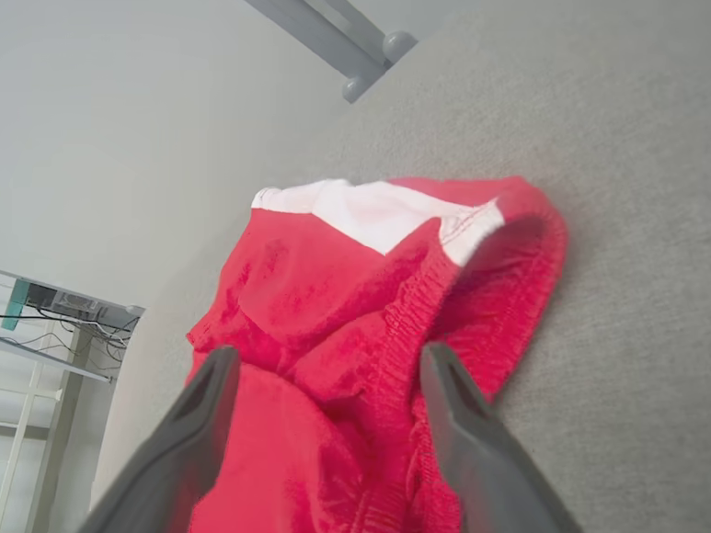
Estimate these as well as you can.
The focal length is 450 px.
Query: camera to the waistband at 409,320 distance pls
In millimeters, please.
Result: It's roughly 170 mm from the lens.
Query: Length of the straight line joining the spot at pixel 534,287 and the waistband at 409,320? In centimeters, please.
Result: My estimate is 4.5 cm.
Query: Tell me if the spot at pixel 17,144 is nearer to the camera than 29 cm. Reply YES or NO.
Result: NO
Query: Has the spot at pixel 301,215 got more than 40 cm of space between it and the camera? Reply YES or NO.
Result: NO
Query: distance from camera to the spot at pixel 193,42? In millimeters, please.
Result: Roughly 587 mm from the viewpoint.
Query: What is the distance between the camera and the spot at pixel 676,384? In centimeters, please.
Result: Close to 12.6 cm.
